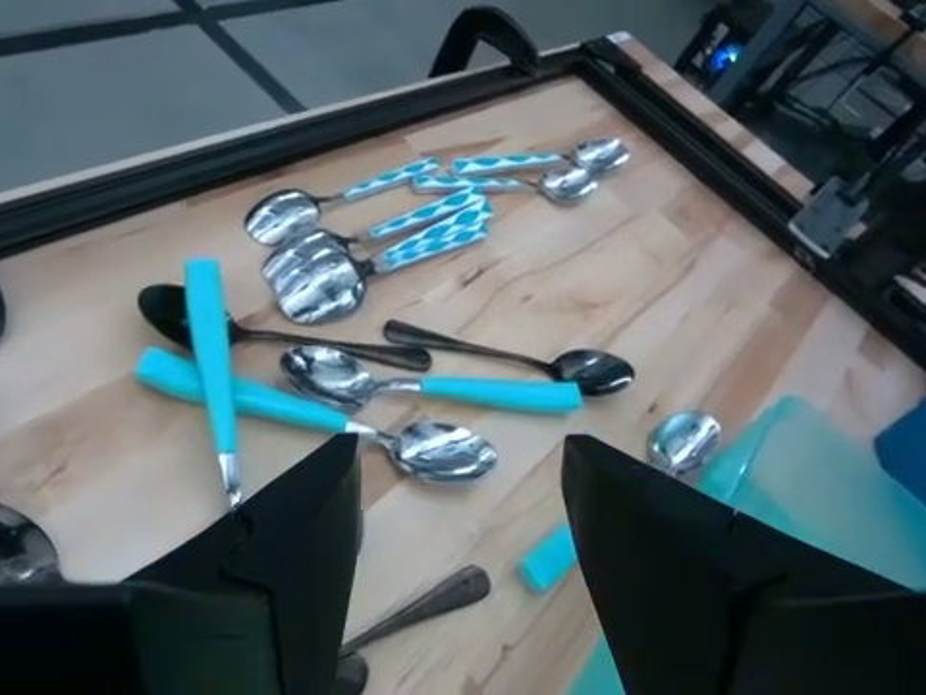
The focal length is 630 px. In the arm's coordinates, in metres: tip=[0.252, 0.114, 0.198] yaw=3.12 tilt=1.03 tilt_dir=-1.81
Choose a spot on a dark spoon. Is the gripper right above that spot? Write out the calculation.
Dark spoon: at (161, 298)
Where the gripper would land: (262, 673)
Error right in the image ≈ -0.081 m
Error up in the image ≈ 0.167 m
Image right, in the arm's axes = (cos(yaw), sin(yaw)) = (cos(3.12), sin(3.12)) = (-1.000, 0.022)
Image up, in the arm's axes = (-sin(yaw), cos(yaw)) = (-0.022, -1.000)
Move = error right × image right + error up × image up = -0.081 × (-1.000, 0.022) + 0.167 × (-0.022, -1.000) = (0.077, -0.169) m
New position = tip + move = (0.252, 0.114) + (0.077, -0.169) = (0.329, -0.055) m
Distance to move = √(0.077² + (-0.169)²) = 0.186 m
Lined up (within 0.02 m)? 0.186 ≥ 0.02, so no
